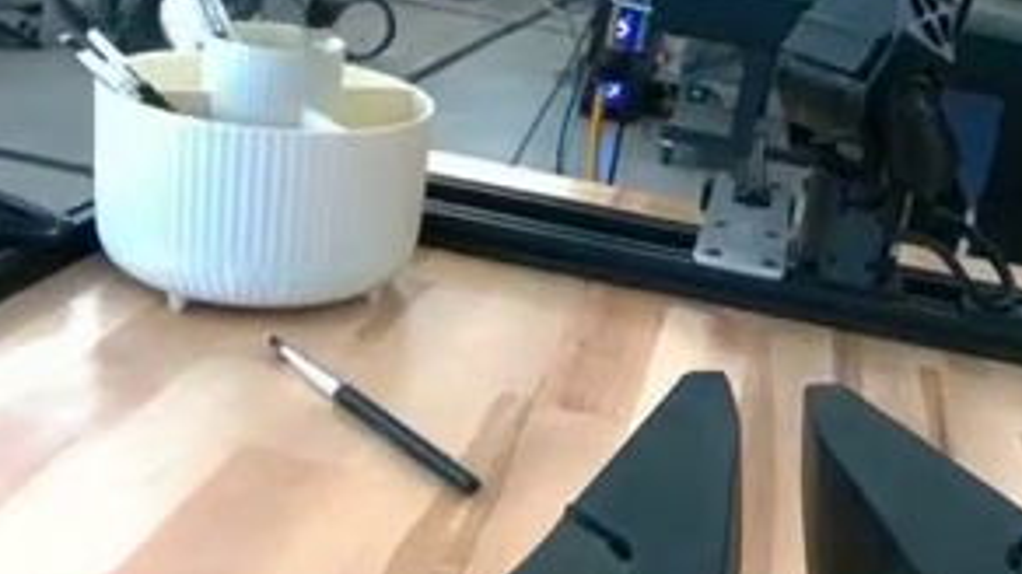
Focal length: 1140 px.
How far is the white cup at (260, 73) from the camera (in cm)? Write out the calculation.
Actual size ~ 5.8 cm
Endpoints: (204, 73), (341, 73)
Apparent size = 341 - 204 = 137 px
Depth = focal length * actual size / apparent size = 1140 * 5.8 / 137 = 48.3 cm
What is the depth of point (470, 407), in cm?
45.8
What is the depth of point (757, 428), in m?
0.48
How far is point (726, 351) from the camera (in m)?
0.55
